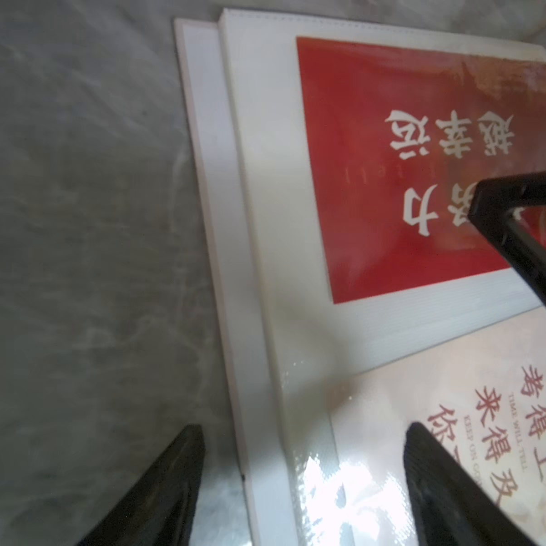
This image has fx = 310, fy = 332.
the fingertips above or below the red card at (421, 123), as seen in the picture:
below
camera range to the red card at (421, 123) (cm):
13.2
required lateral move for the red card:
right
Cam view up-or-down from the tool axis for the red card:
up
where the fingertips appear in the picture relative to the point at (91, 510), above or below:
above
